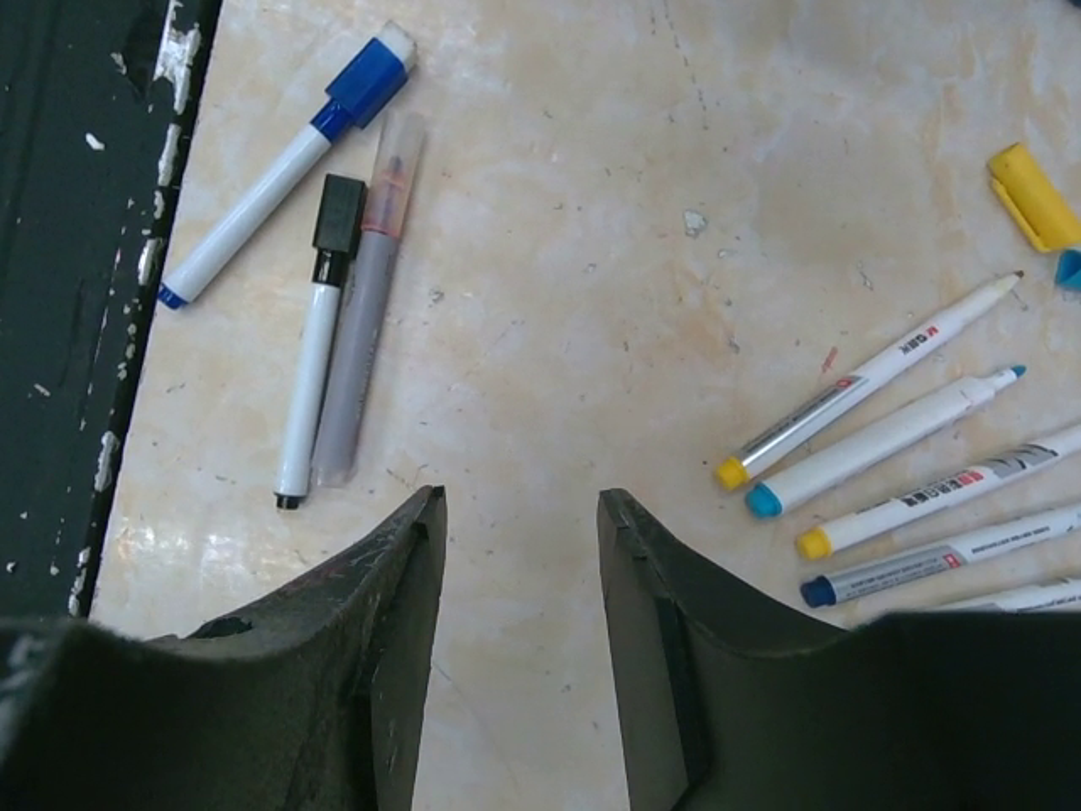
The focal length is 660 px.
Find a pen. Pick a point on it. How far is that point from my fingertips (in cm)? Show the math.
Where the fingertips would meet: pixel (523, 501), depth ≈ 14.9 cm
Pen: pixel (377, 71), depth ≈ 20.1 cm
Ahead = object depth - fingertip depth = 20.1 - 14.9 = 5.2 cm
Right of the fingertips ≈ -4.6 cm
Down from the fingertips ≈ -12.4 cm
Distance = √(ahead² + right² + down²) = √(5.2² + (-4.6)² + (-12.4)²) = 14.2 cm
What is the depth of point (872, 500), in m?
0.234
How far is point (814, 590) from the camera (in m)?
0.225
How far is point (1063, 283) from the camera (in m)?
0.235
